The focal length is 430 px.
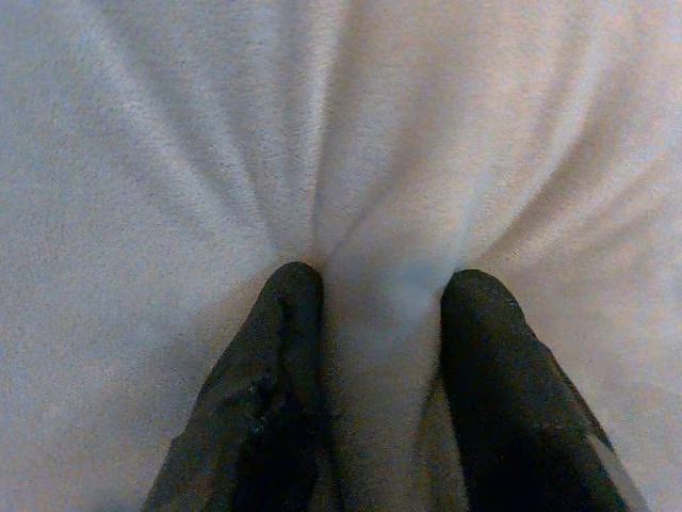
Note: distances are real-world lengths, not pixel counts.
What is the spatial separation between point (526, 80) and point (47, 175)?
0.09 meters

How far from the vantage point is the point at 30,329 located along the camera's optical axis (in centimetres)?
8.9

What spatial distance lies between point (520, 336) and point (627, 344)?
0.139 feet

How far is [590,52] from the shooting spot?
8.0 cm

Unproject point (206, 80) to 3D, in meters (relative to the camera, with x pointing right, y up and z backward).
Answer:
(-0.025, 0.031, -0.078)

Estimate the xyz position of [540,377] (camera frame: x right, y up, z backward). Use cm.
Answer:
(2.9, -1.8, -6.3)

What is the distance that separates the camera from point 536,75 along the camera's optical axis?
7.9 cm

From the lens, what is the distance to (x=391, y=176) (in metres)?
0.08

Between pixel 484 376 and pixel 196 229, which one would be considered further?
pixel 196 229

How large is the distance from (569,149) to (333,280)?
55mm

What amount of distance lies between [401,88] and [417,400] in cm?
5.7

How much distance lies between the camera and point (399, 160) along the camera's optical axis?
0.264ft

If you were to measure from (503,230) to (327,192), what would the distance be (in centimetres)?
3.8

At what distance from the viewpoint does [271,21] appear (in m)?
0.07

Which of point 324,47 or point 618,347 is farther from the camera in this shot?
point 618,347

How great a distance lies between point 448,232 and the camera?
83mm

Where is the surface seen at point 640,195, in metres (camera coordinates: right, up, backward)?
(0.064, 0.012, -0.093)

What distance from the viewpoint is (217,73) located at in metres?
0.08

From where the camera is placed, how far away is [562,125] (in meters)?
0.09

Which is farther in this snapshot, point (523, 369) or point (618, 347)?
point (618, 347)
